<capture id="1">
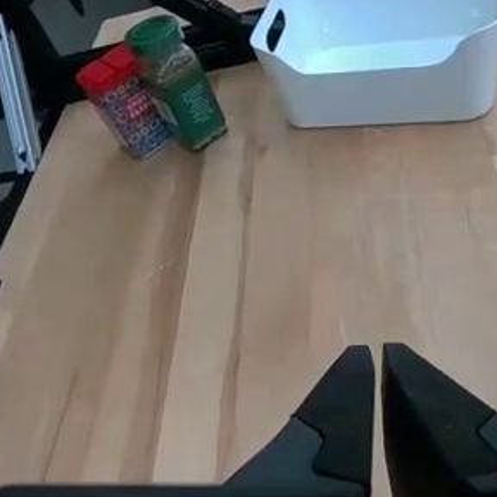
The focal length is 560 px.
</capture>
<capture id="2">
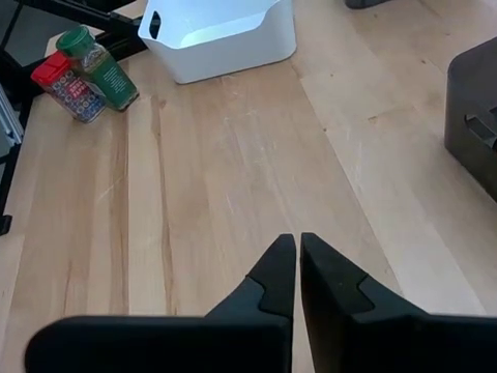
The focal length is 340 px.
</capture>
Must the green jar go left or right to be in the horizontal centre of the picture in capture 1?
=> right
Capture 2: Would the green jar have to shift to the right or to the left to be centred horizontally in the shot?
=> right
